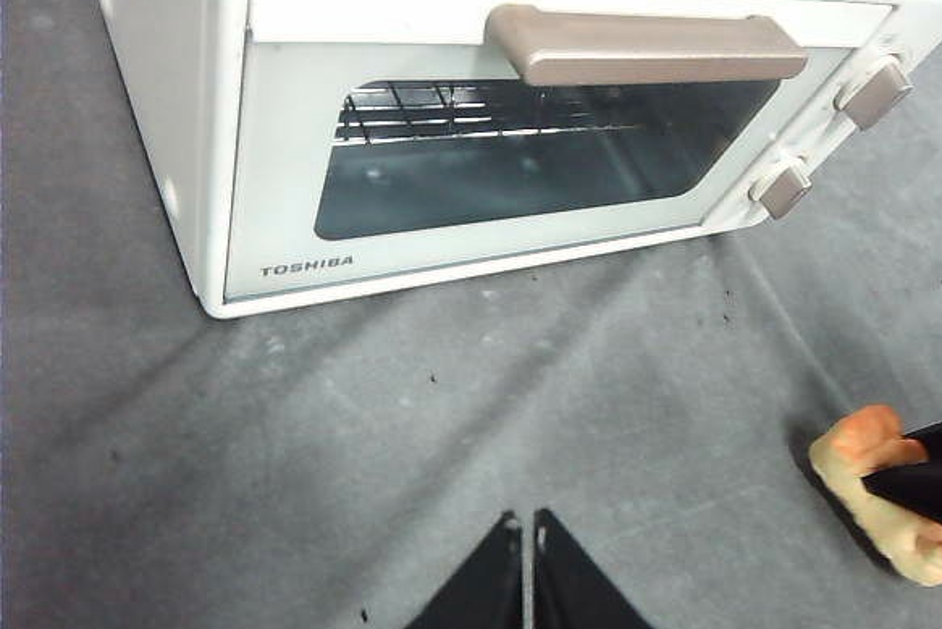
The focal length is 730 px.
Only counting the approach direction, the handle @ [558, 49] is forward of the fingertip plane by 13 cm.
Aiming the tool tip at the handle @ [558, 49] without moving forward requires 1 cm right and 8 cm up.
